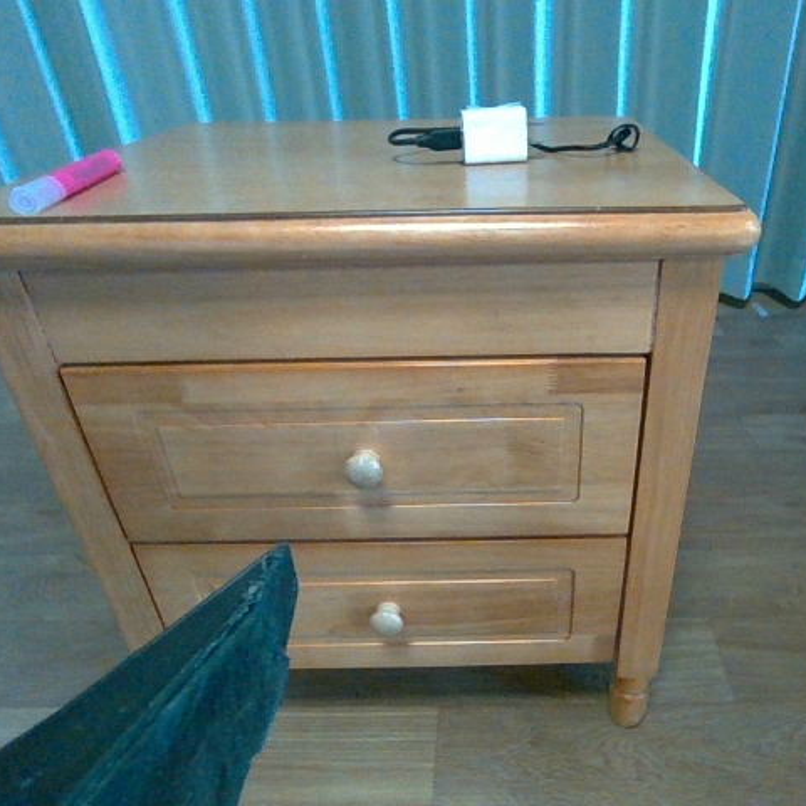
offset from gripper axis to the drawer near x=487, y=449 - 2.1 centimeters to the left / 18.0 centimeters down
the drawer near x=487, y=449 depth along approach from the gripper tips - 30.5 centimeters
